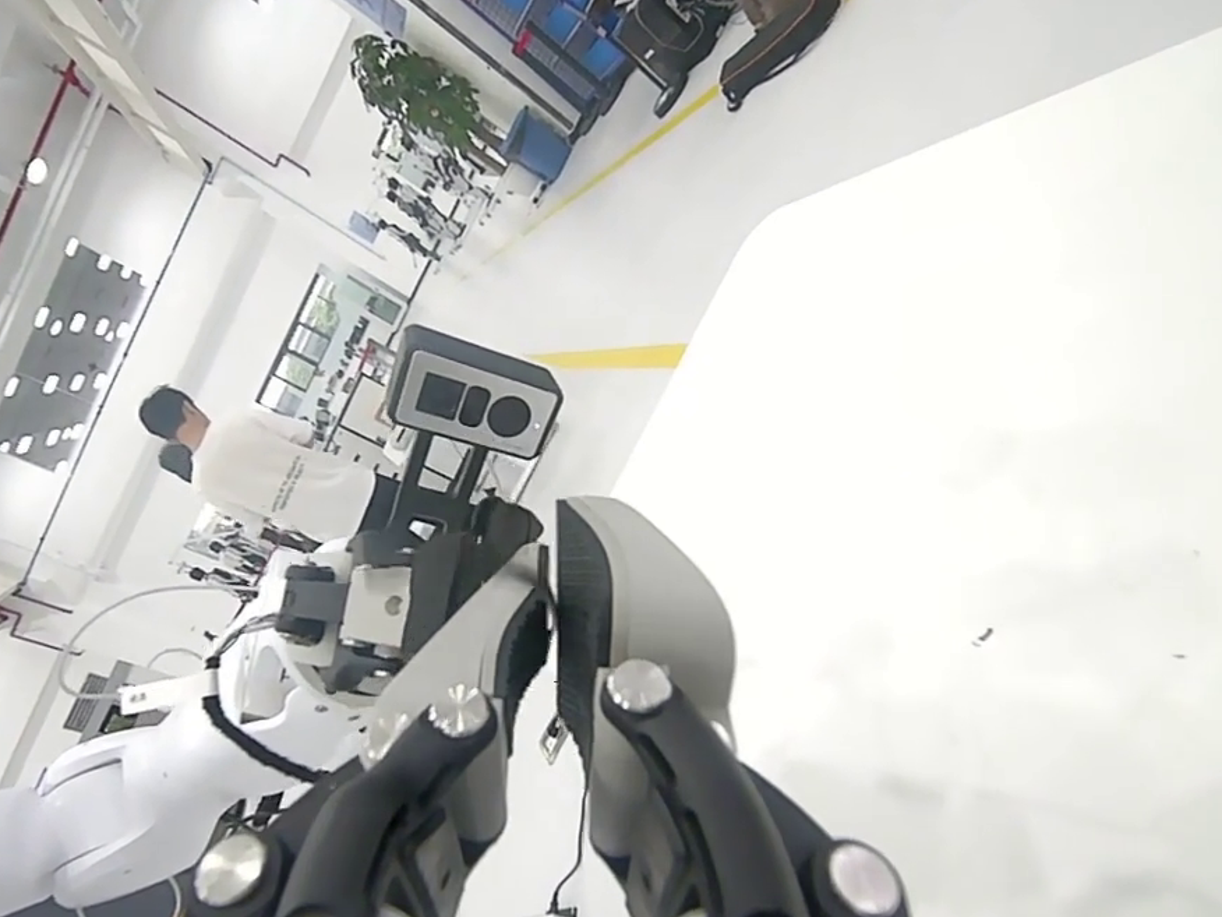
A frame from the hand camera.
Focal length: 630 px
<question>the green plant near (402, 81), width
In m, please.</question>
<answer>0.56 m.</answer>
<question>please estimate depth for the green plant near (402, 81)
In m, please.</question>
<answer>4.87 m.</answer>
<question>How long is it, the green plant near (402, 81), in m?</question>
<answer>1.18 m.</answer>
